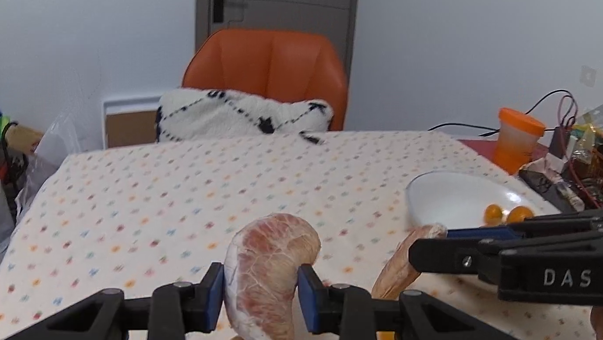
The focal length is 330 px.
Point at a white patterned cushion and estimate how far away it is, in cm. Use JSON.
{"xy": [240, 116], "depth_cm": 83.9}
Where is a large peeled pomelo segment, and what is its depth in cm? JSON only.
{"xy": [268, 279], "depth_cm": 14.7}
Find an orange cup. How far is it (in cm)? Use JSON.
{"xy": [516, 140], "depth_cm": 44.9}
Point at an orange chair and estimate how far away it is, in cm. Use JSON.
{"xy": [267, 76], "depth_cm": 94.8}
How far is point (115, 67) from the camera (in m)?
1.437
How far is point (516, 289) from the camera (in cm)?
9.5
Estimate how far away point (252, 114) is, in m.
0.849
